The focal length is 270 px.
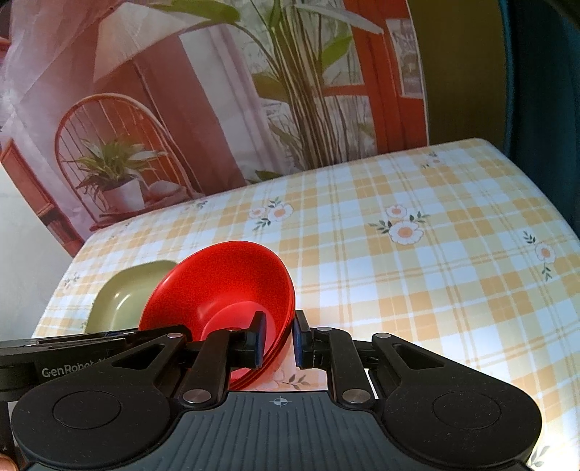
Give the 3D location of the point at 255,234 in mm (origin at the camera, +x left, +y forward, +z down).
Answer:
(32, 376, -26)

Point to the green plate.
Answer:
[123,300]

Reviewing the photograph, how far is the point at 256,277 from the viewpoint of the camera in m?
0.189

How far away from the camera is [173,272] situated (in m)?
0.190

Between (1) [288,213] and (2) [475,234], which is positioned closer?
(2) [475,234]

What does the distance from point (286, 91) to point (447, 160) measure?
0.301m

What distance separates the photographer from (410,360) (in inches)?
2.89

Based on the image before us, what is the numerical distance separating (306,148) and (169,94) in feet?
0.976

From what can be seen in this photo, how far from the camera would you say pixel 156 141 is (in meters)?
0.517

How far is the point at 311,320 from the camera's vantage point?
0.833 ft

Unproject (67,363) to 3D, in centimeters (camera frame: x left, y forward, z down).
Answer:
(9.3, 8.5, 4.9)

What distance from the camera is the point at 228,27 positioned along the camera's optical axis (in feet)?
1.104

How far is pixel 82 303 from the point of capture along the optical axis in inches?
15.84

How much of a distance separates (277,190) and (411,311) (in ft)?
0.972

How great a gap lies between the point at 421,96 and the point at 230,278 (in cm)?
45.9

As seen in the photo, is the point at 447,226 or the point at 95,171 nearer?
the point at 447,226

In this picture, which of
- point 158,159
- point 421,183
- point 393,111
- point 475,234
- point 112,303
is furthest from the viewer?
point 158,159

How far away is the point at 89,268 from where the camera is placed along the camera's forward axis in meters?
0.481
